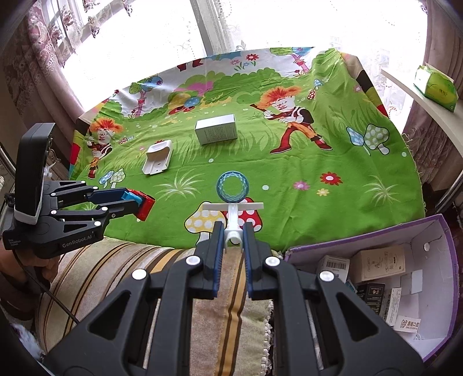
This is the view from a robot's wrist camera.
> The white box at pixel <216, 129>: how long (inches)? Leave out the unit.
3.3
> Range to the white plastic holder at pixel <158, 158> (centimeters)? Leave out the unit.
37.7
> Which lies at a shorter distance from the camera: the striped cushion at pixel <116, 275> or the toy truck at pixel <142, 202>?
striped cushion
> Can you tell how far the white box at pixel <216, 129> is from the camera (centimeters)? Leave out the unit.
35.1
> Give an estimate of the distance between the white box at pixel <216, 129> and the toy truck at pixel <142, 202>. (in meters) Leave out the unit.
0.211
